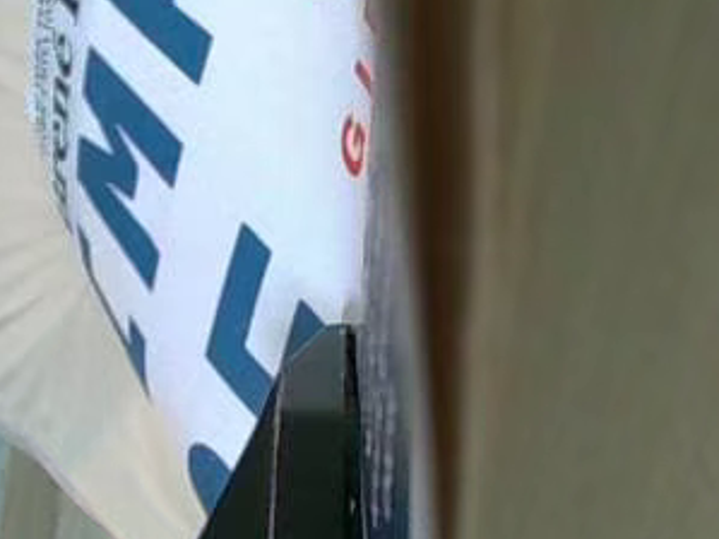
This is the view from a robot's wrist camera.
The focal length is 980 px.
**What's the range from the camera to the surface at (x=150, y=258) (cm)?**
Approximately 14.2 cm

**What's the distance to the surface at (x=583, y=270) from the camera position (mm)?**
Approximately 46 mm

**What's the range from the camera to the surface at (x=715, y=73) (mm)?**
Approximately 43 mm

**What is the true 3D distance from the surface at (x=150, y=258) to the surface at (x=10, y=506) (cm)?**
Approximately 98.2 cm

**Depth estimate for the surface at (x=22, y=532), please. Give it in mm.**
Approximately 1018 mm

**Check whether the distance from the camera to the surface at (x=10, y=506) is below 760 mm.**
No

